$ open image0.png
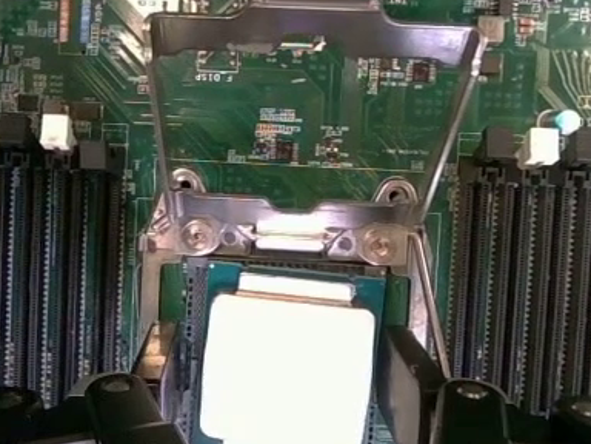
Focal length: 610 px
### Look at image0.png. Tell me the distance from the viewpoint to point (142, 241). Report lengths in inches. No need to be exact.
Roughly 6 inches from the viewpoint.

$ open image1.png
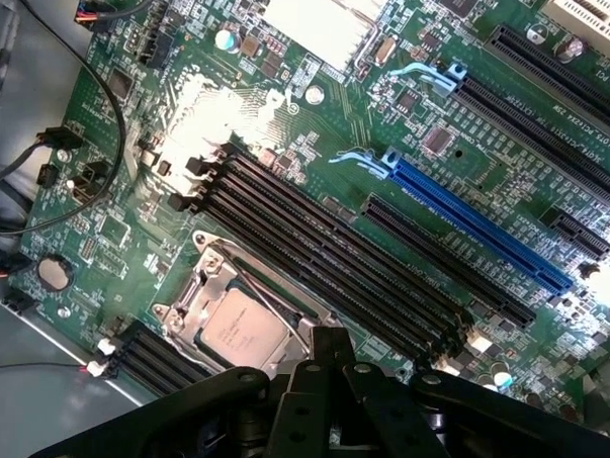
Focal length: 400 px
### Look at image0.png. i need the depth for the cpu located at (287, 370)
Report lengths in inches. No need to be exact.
Somewhere near 6 inches.

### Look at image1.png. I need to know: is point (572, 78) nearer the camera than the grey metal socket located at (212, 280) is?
Yes

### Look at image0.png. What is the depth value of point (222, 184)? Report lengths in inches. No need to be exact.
It's 6 inches away.

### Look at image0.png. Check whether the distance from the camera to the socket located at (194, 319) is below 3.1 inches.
No

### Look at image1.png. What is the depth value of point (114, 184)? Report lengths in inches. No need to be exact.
8 inches from the camera.

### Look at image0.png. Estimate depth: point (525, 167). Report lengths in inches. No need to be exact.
Its depth is about 6 inches.

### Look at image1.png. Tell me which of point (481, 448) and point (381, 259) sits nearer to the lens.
Point (481, 448) is nearer the lens.

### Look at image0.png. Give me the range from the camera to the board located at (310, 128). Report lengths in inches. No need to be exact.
It's 6 inches away.

